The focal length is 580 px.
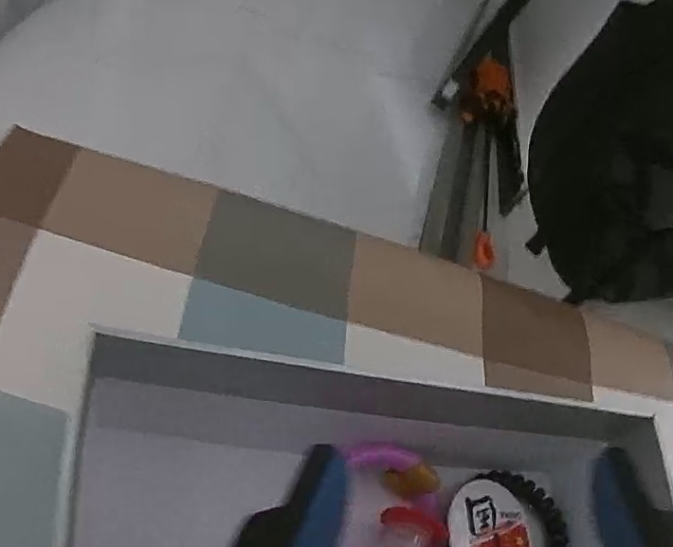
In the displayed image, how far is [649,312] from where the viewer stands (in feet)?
1.806

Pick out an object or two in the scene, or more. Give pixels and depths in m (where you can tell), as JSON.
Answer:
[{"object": "pink plastic bangle", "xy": [373, 527]}, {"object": "shallow grey rectangular box", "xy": [165, 432], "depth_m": 0.169}]

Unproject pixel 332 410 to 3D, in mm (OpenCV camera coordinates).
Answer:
(-2, 38, 160)

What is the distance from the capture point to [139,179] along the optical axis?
0.743ft

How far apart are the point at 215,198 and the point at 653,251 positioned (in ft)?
1.205

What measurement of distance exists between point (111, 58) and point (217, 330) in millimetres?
812

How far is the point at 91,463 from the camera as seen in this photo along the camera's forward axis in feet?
0.525

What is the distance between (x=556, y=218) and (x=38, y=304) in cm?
45.8

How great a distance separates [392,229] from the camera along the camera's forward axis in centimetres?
86.9

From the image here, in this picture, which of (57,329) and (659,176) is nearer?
(57,329)

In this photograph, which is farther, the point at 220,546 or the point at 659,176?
the point at 659,176

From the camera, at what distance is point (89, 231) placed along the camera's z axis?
0.205 meters

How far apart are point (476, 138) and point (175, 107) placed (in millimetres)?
524

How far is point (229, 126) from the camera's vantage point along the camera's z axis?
0.866 m

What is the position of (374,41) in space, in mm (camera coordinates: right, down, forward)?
(62, -482, 1150)

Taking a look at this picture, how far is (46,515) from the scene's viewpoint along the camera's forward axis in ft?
0.485

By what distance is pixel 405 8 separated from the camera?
4.207 ft
